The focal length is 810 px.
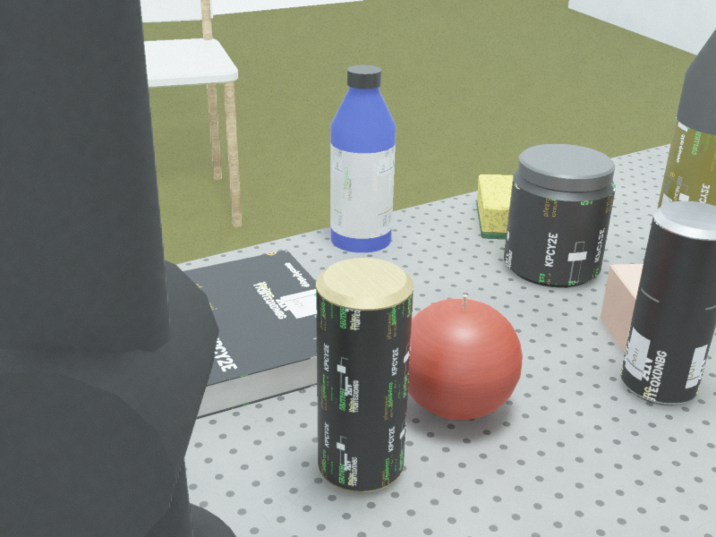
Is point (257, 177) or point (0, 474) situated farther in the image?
point (257, 177)

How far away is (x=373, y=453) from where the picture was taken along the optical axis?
0.46 meters

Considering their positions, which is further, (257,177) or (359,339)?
(257,177)

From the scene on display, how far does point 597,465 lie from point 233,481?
22.5 centimetres

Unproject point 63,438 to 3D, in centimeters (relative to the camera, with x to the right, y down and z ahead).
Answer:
(-10.3, 5.9, 28.3)

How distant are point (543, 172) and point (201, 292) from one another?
385 millimetres

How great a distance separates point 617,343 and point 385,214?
23.9 centimetres

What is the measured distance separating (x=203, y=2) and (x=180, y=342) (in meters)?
2.31

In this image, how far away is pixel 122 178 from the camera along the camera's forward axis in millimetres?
267

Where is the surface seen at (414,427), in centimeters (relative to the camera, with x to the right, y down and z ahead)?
(3.8, 10.5, 53.7)

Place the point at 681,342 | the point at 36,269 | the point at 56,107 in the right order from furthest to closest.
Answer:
the point at 681,342 > the point at 36,269 > the point at 56,107

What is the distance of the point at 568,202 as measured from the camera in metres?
0.66

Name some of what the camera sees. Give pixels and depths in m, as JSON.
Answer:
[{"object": "jar", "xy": [559, 215], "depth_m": 0.666}, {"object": "can", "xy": [362, 371], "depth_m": 0.436}, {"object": "bottle", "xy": [362, 166], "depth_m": 0.715}]

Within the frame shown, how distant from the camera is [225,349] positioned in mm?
568

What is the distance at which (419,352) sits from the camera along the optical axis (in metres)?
0.51

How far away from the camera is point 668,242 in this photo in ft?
1.67

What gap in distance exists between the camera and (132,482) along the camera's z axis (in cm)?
29.2

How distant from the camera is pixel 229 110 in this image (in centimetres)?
223.0
